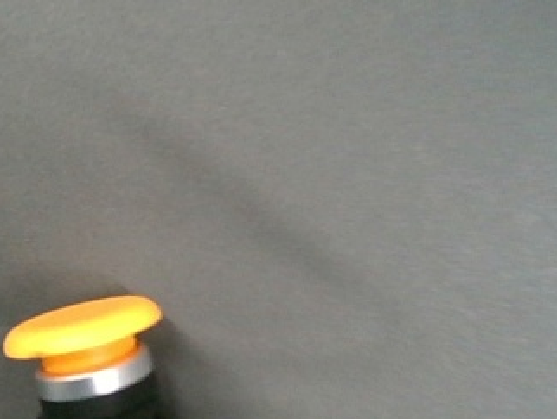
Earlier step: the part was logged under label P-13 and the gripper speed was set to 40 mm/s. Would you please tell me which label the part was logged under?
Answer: The part was logged under label P-13.
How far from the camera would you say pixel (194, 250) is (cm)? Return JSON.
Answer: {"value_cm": 18.5}
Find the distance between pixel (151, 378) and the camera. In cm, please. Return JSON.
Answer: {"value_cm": 16.3}
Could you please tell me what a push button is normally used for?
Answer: A push button is normally pressed to start, stop or switch something.
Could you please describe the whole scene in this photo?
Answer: The view is mostly a plain grey surface with a soft, dark diagonal shadow or band across it. In the lower left corner there is an object with a rounded yellow-orange cap, a silver ring beneath it and a black base that is cut off by the edge of the photo.
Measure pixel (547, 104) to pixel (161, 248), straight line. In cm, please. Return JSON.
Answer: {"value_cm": 11.3}
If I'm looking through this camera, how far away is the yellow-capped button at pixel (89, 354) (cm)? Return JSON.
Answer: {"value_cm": 15.1}
